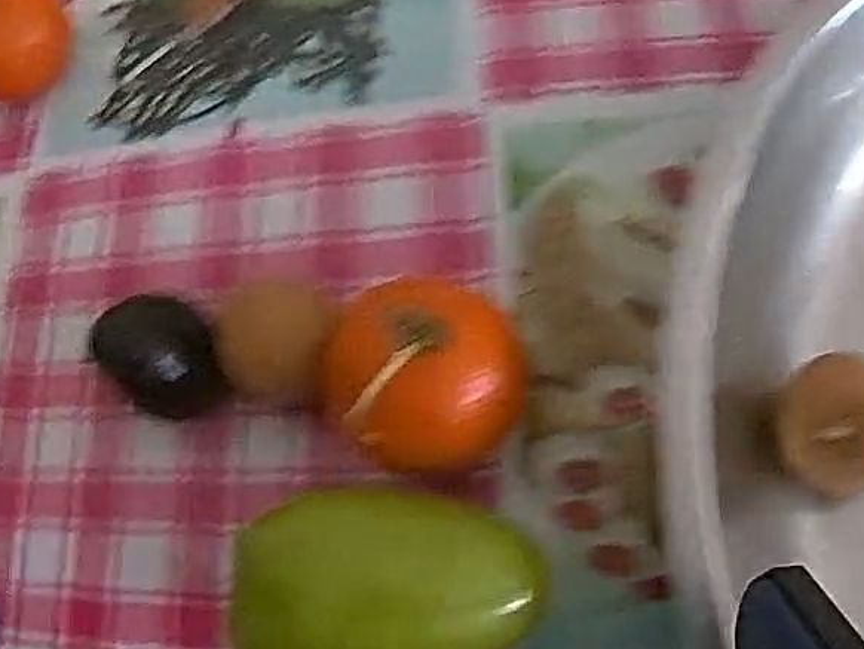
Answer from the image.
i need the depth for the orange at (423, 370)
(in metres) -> Looks like 0.154 m.
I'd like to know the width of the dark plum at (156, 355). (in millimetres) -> About 24 mm, judging by the image.
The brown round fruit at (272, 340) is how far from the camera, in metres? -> 0.176 m, roughly.
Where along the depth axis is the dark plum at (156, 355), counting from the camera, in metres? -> Somewhere near 0.180 m.
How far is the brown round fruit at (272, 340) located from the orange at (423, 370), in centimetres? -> 3.5 cm or so.
